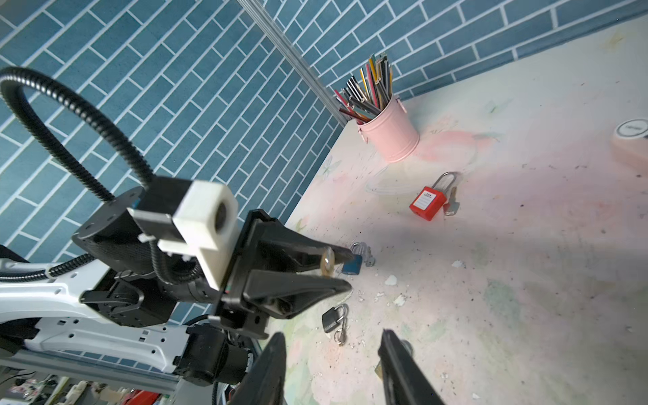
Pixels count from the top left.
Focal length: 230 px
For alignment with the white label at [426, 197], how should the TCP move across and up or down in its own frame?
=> 6.5 in right, 2.5 in down
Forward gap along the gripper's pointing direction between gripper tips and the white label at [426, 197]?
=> ~11.3 in
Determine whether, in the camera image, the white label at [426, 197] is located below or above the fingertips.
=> above
